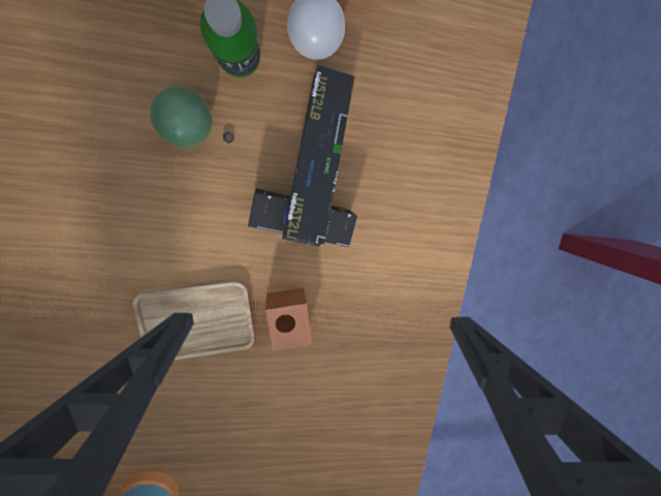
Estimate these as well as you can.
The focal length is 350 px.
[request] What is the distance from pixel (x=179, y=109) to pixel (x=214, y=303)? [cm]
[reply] 26
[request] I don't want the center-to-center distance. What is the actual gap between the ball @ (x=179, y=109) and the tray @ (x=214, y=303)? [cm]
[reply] 18
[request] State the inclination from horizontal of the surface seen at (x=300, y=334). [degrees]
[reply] 0
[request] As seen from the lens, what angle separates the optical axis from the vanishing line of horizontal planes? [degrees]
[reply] 72
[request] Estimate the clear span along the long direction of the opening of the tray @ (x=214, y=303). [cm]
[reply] 14
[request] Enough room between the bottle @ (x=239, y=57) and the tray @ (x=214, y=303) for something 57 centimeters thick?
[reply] No
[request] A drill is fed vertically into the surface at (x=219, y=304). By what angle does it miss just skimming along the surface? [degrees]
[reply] 90
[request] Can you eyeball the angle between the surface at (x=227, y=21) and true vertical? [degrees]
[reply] 90
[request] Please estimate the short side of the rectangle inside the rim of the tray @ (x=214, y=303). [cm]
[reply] 10
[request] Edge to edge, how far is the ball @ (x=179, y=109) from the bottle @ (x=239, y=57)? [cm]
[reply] 4
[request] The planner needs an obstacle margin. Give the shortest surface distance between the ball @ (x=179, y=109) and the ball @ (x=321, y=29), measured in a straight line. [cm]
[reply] 12
